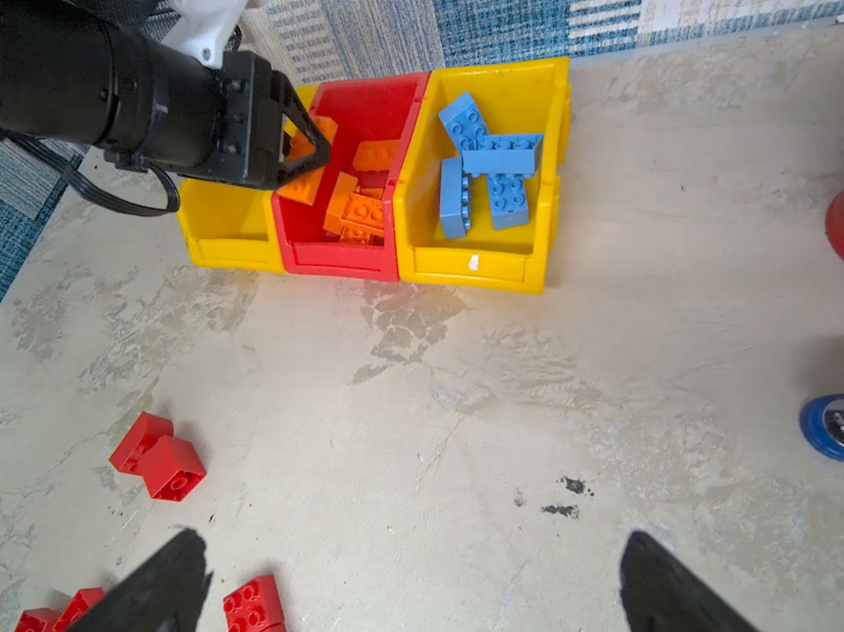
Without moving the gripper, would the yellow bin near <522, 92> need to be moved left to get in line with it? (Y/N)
Y.

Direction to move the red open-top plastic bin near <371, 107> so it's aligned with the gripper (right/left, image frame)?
Right.

